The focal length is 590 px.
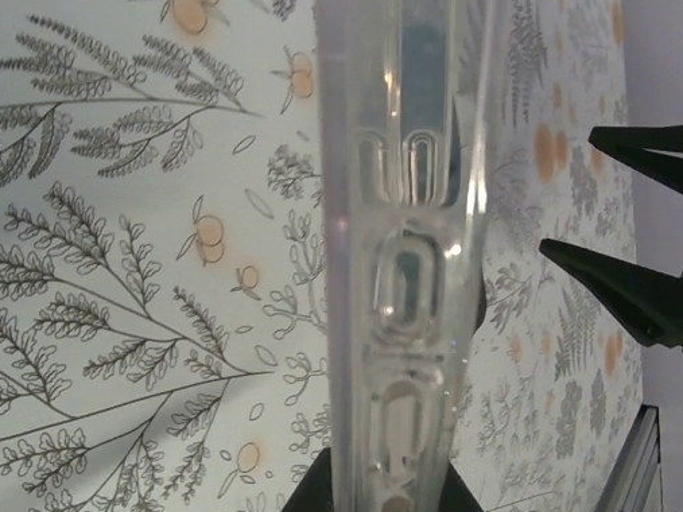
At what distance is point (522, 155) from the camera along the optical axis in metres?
0.369

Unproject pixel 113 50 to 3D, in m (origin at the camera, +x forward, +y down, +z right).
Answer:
(0.147, -0.050, -0.056)

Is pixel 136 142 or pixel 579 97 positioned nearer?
pixel 136 142

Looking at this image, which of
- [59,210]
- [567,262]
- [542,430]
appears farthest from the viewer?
[542,430]

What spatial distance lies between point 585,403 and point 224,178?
418 mm

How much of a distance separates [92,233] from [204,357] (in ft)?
0.154

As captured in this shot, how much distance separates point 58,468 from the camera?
134 mm

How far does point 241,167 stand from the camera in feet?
0.588

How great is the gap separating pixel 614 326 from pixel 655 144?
1.074ft

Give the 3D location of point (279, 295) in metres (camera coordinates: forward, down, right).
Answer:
(0.191, 0.013, -0.020)

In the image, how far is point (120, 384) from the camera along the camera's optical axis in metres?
0.146

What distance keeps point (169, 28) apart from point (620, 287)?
0.716 ft

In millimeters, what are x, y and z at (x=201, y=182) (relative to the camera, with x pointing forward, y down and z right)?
(167, -21, -39)

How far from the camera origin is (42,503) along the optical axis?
13.1 centimetres

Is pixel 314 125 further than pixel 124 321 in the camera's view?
Yes

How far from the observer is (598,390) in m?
0.514

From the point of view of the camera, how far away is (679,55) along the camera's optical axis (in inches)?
24.89

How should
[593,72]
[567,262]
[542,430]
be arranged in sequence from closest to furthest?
[567,262]
[542,430]
[593,72]

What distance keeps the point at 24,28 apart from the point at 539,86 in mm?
342

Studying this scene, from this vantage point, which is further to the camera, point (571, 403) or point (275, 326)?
point (571, 403)

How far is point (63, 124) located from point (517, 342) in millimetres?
295

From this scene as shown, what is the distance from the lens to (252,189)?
0.182 meters

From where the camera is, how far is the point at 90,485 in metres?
0.140
